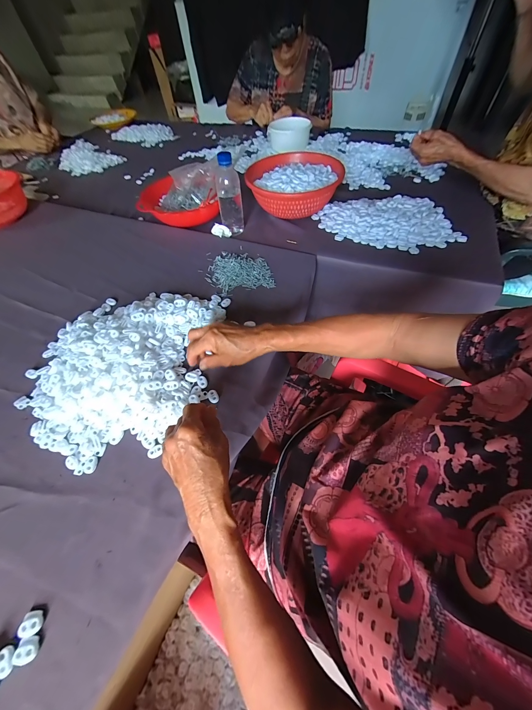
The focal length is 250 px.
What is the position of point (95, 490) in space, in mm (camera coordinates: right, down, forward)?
(-230, 181, 343)

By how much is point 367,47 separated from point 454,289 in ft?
7.931

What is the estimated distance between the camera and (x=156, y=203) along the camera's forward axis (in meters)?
0.751

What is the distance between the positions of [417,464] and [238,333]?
26.2 cm

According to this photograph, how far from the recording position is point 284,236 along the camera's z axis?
26.17 inches

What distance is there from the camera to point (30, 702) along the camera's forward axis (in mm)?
239

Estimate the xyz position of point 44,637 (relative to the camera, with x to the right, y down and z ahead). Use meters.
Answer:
(-0.229, 0.292, 0.264)

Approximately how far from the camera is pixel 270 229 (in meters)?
0.693

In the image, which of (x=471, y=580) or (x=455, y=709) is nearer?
(x=455, y=709)

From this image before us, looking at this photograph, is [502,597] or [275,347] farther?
[275,347]

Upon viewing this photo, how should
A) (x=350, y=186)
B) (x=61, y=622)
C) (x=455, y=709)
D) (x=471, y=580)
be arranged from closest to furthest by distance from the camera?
1. (x=455, y=709)
2. (x=471, y=580)
3. (x=61, y=622)
4. (x=350, y=186)

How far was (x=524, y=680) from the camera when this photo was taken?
0.383 ft

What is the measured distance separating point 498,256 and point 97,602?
96.9cm

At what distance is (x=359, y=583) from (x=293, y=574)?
5.11 inches

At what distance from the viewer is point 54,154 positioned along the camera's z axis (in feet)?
3.890

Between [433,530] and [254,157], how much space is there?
1.247 meters

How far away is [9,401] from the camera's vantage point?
42.2cm

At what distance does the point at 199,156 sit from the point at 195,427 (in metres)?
1.206

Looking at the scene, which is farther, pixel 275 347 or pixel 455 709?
pixel 275 347

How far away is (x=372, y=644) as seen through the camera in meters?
0.175

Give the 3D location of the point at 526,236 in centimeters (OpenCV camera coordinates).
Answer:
(66.0, -29.9, 64.7)

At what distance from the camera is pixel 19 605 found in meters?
0.280

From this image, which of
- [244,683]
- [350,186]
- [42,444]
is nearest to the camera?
[244,683]
